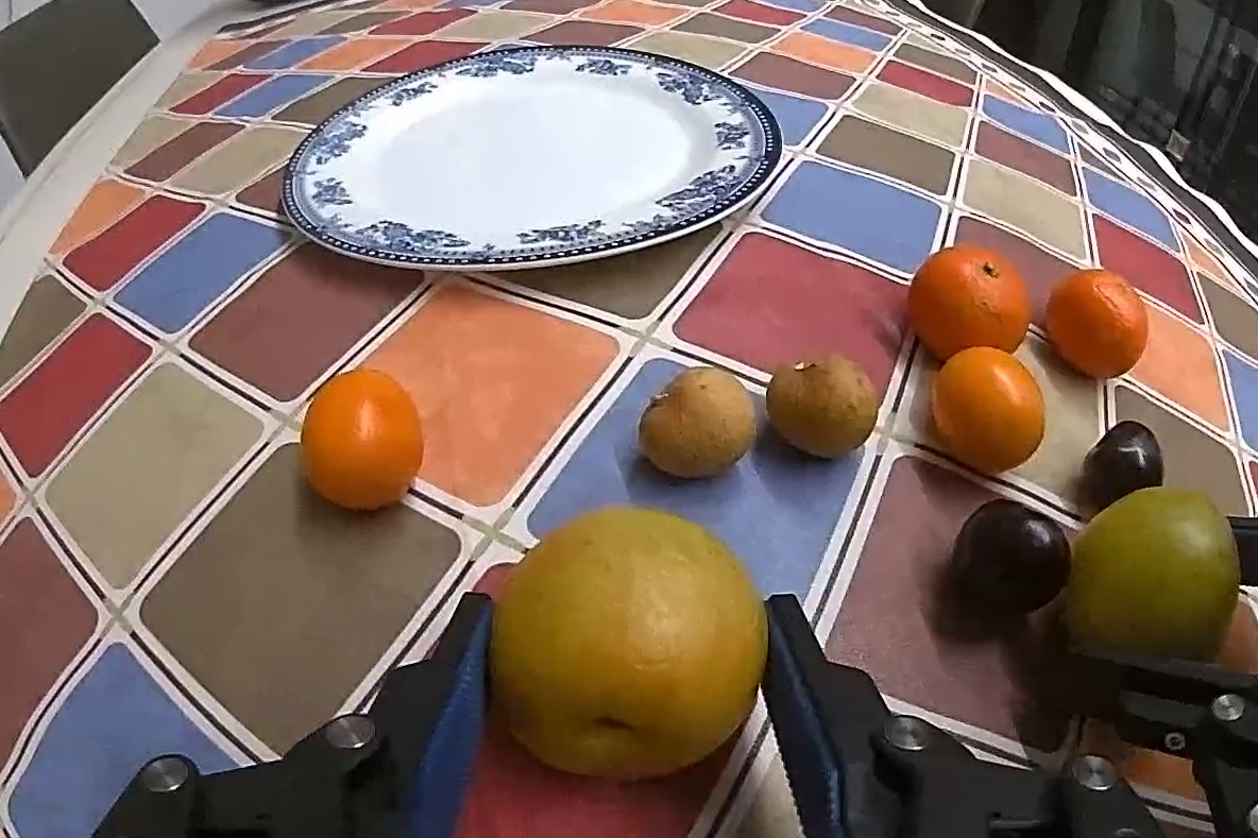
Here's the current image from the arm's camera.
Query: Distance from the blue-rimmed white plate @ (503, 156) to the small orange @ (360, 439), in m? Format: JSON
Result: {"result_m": 0.173}
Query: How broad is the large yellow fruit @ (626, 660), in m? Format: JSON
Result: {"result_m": 0.045}
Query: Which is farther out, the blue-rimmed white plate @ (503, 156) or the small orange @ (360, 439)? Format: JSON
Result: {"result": "blue-rimmed white plate"}
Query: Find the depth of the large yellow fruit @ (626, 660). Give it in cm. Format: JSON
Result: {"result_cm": 9.2}
